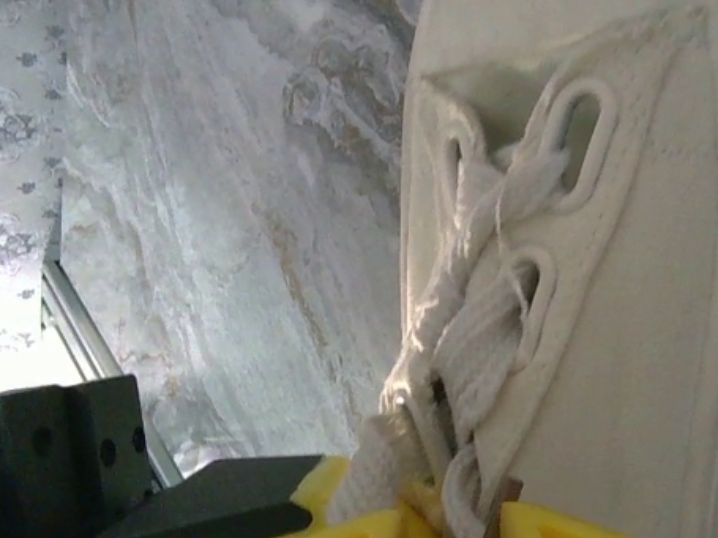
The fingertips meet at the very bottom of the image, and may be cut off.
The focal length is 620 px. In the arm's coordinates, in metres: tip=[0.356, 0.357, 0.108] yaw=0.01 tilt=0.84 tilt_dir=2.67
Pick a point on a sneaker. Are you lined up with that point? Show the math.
Sneaker: at (619, 112)
Where the gripper would land, going straight down: (563, 481)
Offset right in the image ≈ 0.005 m
Offset up in the image ≈ 0.067 m
Image right, in the arm's axes = (cos(yaw), sin(yaw)) = (cos(0.01), sin(0.01)) = (1.000, 0.010)
Image up, in the arm's axes = (-sin(yaw), cos(yaw)) = (-0.010, 1.000)
Move = offset right · image right + offset up · image up = 0.005 · (1.000, 0.010) + 0.067 · (-0.010, 1.000) = (0.004, 0.067) m
New position = tip + move = (0.356, 0.357) + (0.004, 0.067) = (0.360, 0.424) m
Distance to move = √(0.004² + 0.067²) = 0.067 m
Lined up (within 0.02 m)? 0.067 ≥ 0.02, so no
